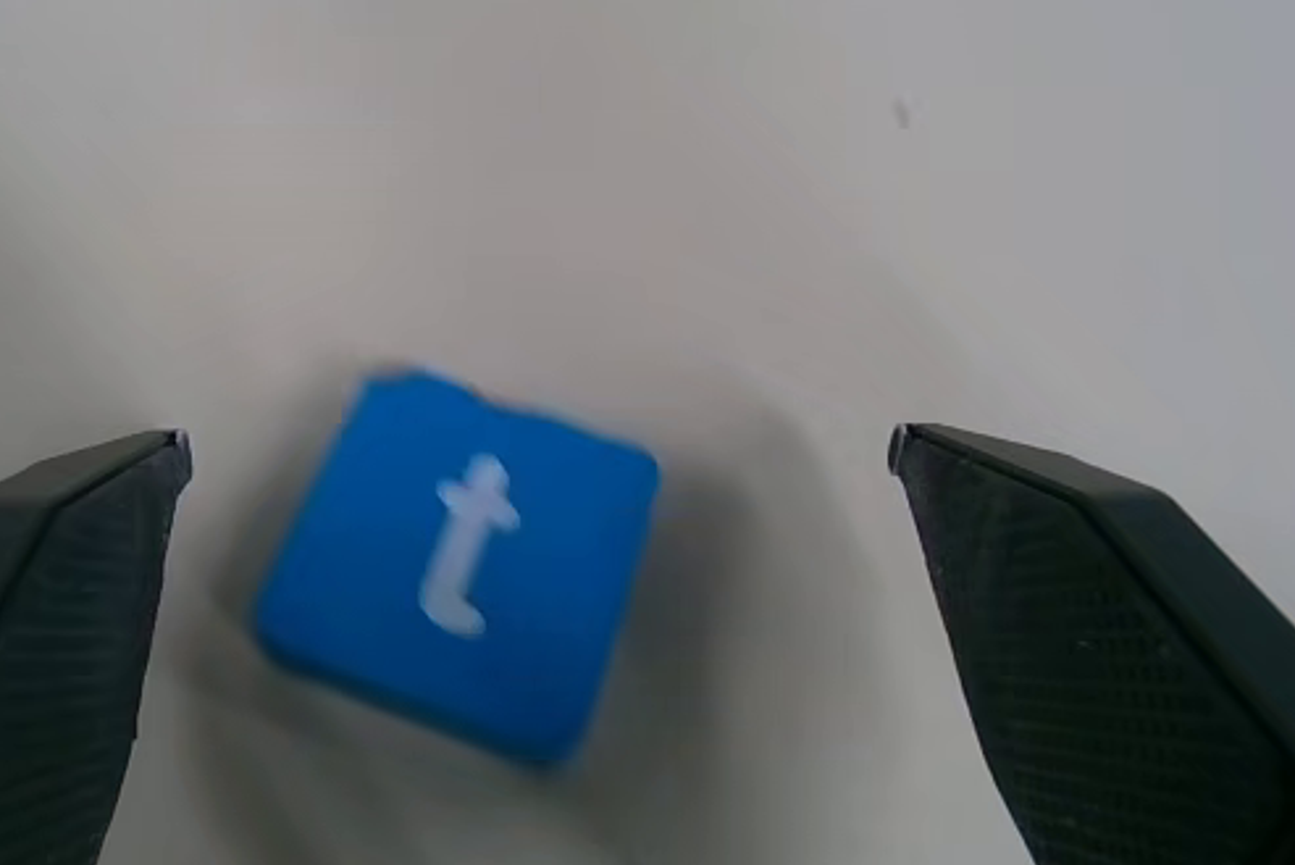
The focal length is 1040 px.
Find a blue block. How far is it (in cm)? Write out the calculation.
Pixel: (453, 566)
Endpoints: (303, 505), (620, 618)
Size in pixels = sqrt((620 - 303)^2 + (618 - 505)^2) = 337 px
Physical size: about 3.2 cm
Distance = focal length * physical size / size in pixels = 1040 * 3.2 / 337 = 9.9 cm
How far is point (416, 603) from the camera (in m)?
0.096
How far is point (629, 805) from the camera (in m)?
0.097
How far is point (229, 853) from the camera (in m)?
0.092
